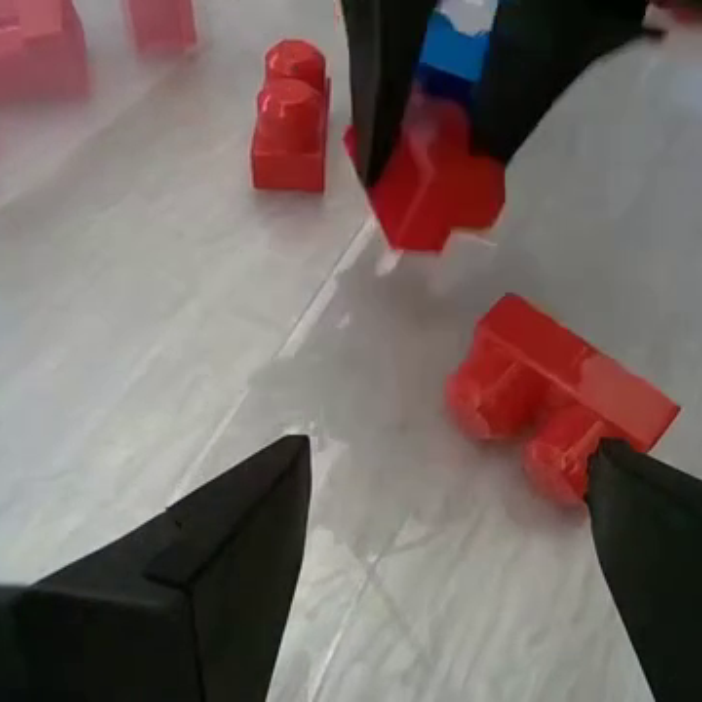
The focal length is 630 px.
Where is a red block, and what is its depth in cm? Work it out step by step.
Pixel: (293, 98)
Edge pixels: (286, 190), (294, 40)
Apparent size = √((294 − 286)² + (190 − 40)²) = 150 px
Real size ≈ 6.7 cm
Depth = focal length × real size / apparent size = 630 × 6.7 / 150 = 28.1 cm
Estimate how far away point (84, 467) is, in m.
0.194
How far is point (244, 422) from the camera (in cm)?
20.8
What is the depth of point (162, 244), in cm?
25.2
